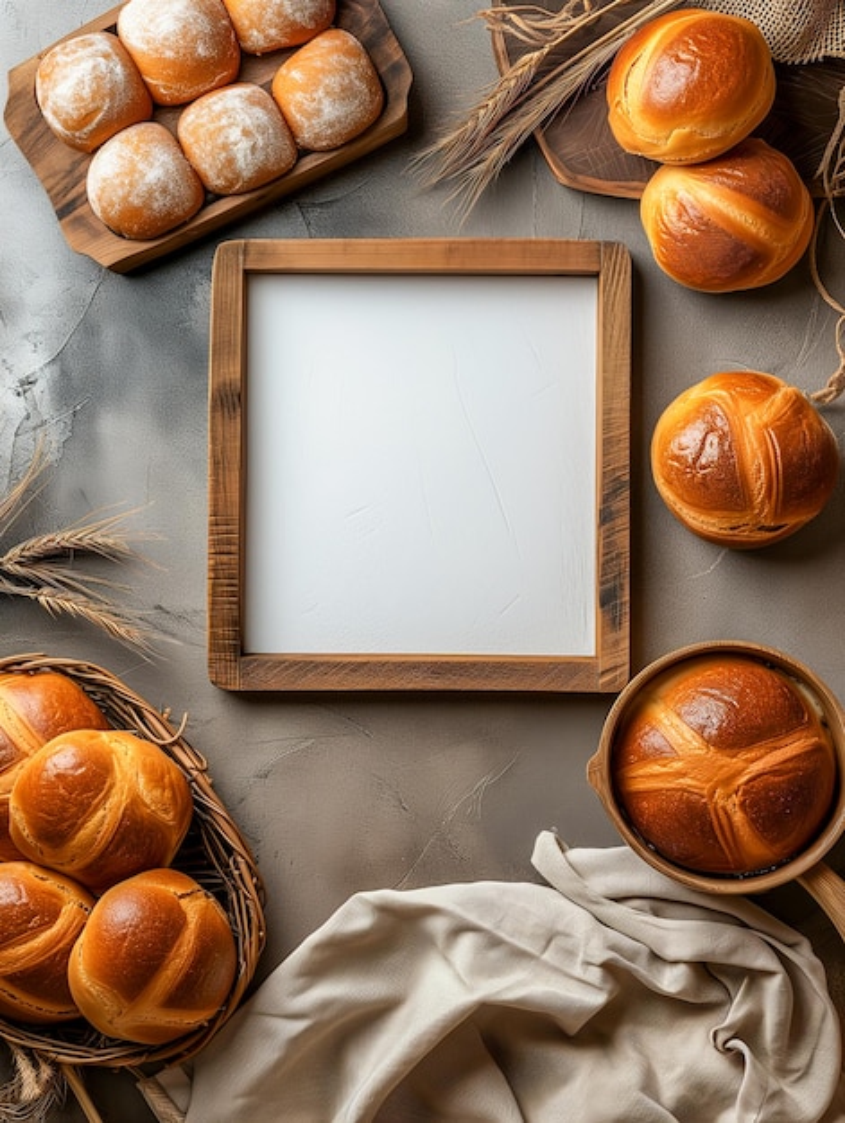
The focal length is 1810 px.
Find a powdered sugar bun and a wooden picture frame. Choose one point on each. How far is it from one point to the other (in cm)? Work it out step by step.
Powdered sugar bun: at (235, 139), depth ≈ 94.3 cm
Wooden picture frame: at (435, 458), depth ≈ 97.1 cm
Offset in the image plane ≈ 19.5 cm
Depth offset = 97.1 − 94.3 = 2.8 cm
Distance = √(offset in the image plane² + depth offset²) = √(19.5² + 2.8²) = 19.7 cm
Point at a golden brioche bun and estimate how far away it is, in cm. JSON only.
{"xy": [99, 806], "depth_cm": 89.0}
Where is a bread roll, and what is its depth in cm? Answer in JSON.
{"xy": [725, 766], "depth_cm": 88.4}
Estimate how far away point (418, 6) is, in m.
0.98
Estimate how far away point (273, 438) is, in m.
0.97
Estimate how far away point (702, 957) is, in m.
0.93
